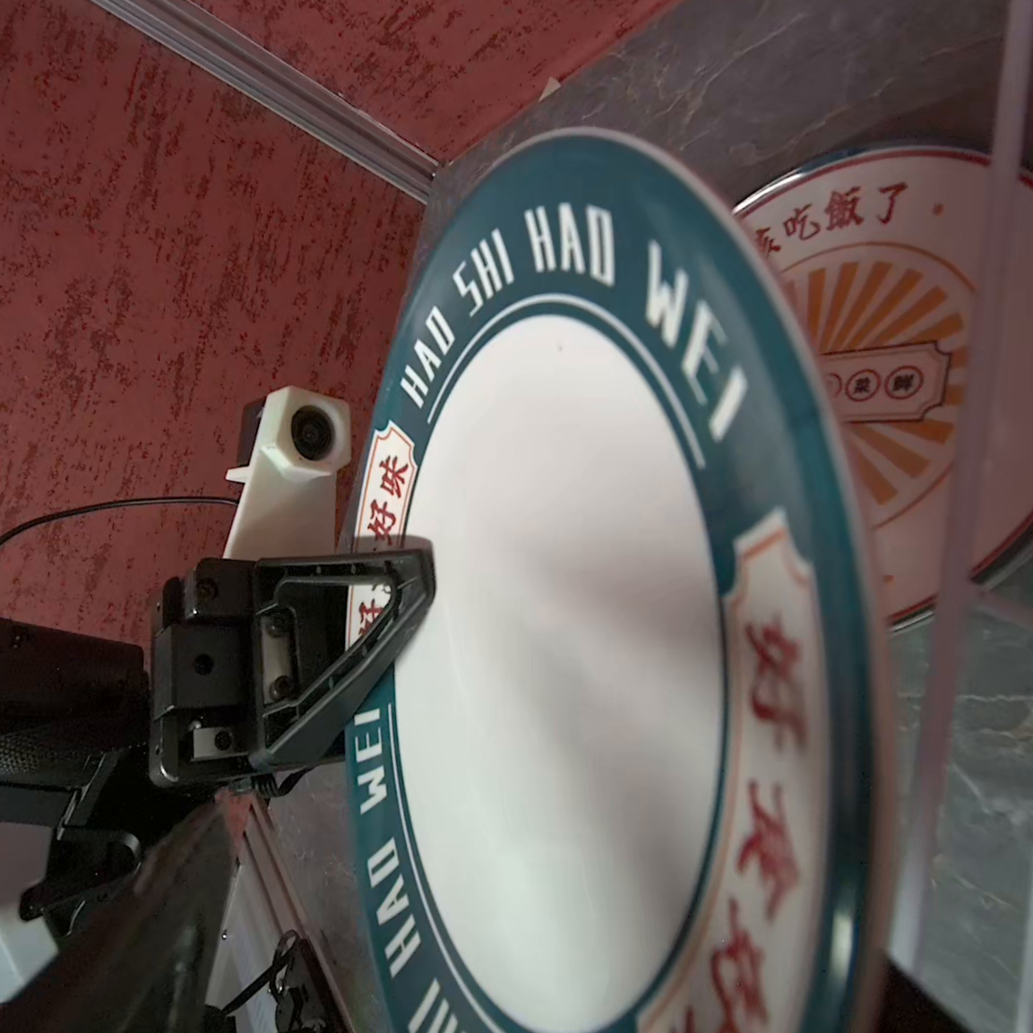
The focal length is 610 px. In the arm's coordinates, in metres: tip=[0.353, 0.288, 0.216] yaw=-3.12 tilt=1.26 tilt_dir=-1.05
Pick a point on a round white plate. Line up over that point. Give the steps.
Round white plate: at (619, 754)
Going straight down, the gripper lands at: (585, 843)
Offset right in the image ≈ 0.013 m
Offset up in the image ≈ 0.012 m
Image right, in the arm's axes = (cos(yaw), sin(yaw)) = (cos(-3.12), sin(-3.12)) = (-1.000, -0.022)
Image up, in the arm's axes = (-sin(yaw), cos(yaw)) = (0.022, -1.000)
Move = offset right × image right + offset up × image up = 0.013 × (-1.000, -0.022) + 0.012 × (0.022, -1.000) = (-0.013, -0.012) m
Goal = tip + move = (0.353, 0.288) + (-0.013, -0.012) = (0.340, 0.276) m
Length of the move = √((-0.013)² + (-0.012)²) = 0.018 m
Lined up to begin with (within 0.02 m)? 0.018 < 0.02, so yes
